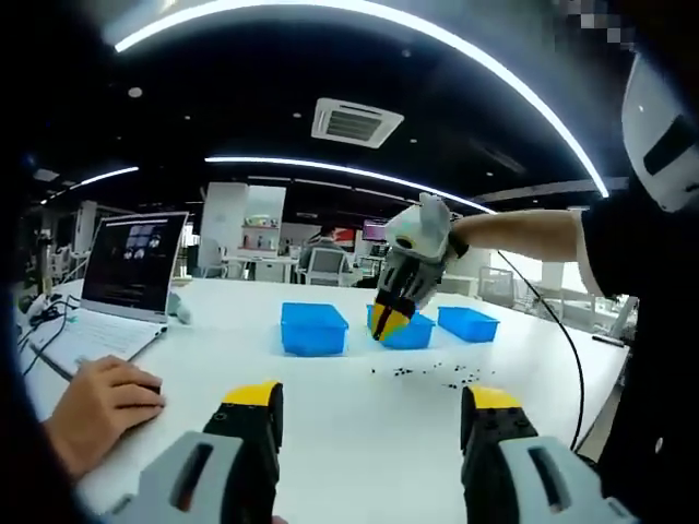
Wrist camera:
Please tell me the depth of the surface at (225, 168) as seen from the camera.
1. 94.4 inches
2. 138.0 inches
2
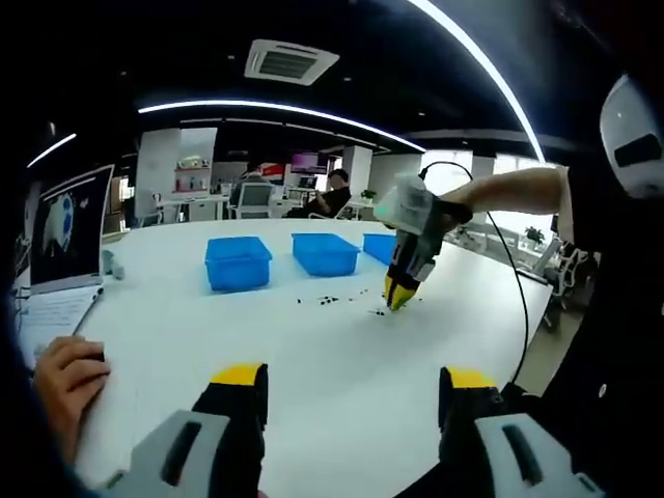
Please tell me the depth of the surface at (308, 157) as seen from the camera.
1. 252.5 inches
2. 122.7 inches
2
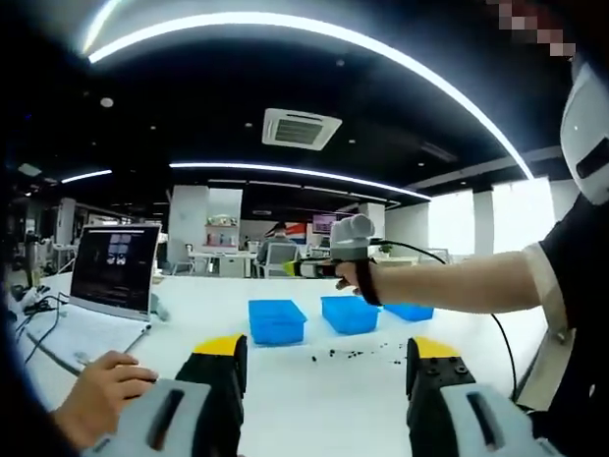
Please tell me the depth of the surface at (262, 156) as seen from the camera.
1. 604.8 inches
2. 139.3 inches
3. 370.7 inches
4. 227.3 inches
2
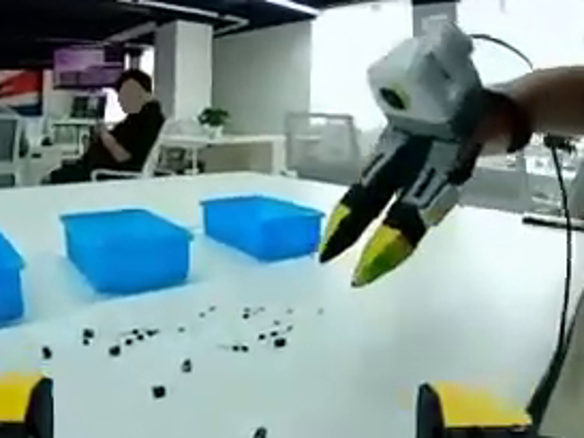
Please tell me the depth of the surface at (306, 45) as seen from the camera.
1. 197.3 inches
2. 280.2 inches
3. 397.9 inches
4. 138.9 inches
1
